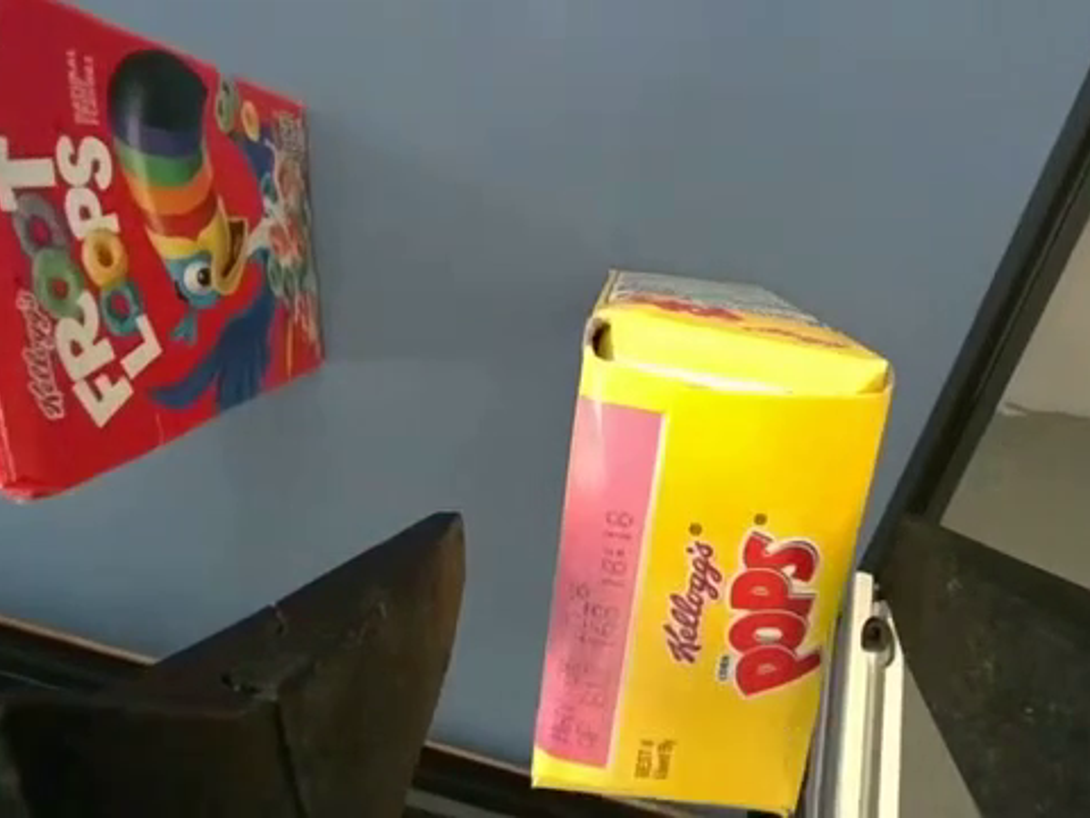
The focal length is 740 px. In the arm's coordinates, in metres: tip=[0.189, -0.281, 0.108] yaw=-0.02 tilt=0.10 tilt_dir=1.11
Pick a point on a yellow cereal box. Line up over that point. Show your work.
Yellow cereal box: at (734, 396)
Where the gripper would land: (675, 545)
Offset right in the picture ≈ 0.005 m
Offset up in the picture ≈ 0.025 m
Picture right, in the arm's axes = (cos(yaw), sin(yaw)) = (cos(-0.02), sin(-0.02)) = (1.000, -0.020)
Picture up, in the arm's axes = (-sin(yaw), cos(yaw)) = (0.020, 1.000)
Move = offset right × picture right + offset up × picture up = 0.005 × (1.000, -0.020) + 0.025 × (0.020, 1.000) = (0.005, 0.025) m
Target = tip + move = (0.189, -0.281) + (0.005, 0.025) = (0.194, -0.256) m
Distance to move = √(0.005² + 0.025²) = 0.025 m
Lined up to begin with (within 0.02 m)? 0.025 ≥ 0.02, so no
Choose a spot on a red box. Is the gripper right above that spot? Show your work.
Red box: at (98, 296)
Where the gripper would land: (675, 545)
Offset right in the picture ≈ -0.090 m
Offset up in the picture ≈ 0.035 m
Picture right, in the arm's axes = (cos(yaw), sin(yaw)) = (cos(-0.02), sin(-0.02)) = (1.000, -0.020)
Picture up, in the arm's axes = (-sin(yaw), cos(yaw)) = (0.020, 1.000)
Move = offset right × picture right + offset up × picture up = -0.090 × (1.000, -0.020) + 0.035 × (0.020, 1.000) = (-0.089, 0.037) m
Target = tip + move = (0.189, -0.281) + (-0.089, 0.037) = (0.100, -0.244) m
Distance to move = √((-0.089)² + 0.037²) = 0.096 m
Lined up (within 0.02 m)? 0.096 ≥ 0.02, so no
